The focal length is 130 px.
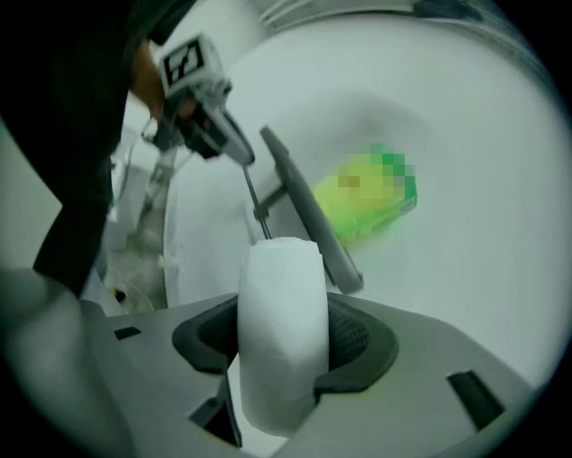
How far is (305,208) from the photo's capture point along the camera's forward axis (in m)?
0.14

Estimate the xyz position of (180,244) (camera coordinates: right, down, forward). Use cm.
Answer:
(-51.8, 9.1, 56.9)

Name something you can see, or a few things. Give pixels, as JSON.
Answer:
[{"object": "slim white toilet paper roll", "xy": [279, 332]}]

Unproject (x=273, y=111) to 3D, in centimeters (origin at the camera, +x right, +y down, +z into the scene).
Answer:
(-3.8, -38.0, 36.5)

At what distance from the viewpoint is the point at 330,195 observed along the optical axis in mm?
135

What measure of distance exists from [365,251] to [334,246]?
10.5cm

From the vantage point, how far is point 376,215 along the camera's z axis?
0.12 m

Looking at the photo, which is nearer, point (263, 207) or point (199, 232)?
point (263, 207)

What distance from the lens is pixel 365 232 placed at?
0.13 meters

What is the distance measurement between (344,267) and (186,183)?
92.3 cm

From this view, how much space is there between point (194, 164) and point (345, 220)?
0.91 meters

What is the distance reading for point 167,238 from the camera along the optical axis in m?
0.75

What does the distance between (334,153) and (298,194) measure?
161 millimetres

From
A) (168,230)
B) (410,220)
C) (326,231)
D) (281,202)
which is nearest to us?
(326,231)

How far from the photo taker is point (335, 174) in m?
0.23

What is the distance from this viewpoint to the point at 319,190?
0.15 meters

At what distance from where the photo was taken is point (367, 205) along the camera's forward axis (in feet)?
0.39

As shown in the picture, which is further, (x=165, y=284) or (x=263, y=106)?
(x=165, y=284)
